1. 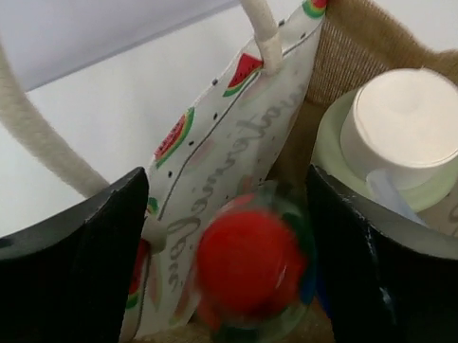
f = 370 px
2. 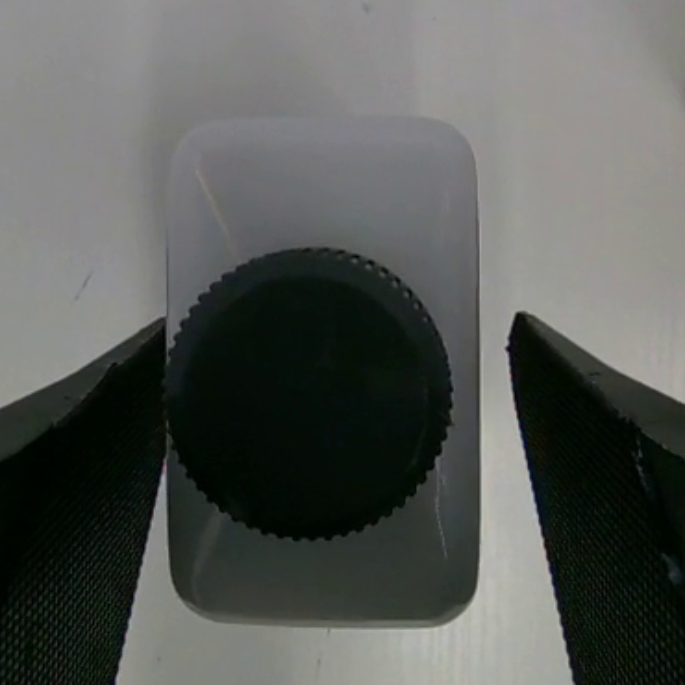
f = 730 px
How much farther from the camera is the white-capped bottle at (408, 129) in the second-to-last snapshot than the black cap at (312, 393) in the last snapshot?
52 mm

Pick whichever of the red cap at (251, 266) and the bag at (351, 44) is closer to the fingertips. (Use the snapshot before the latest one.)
the red cap

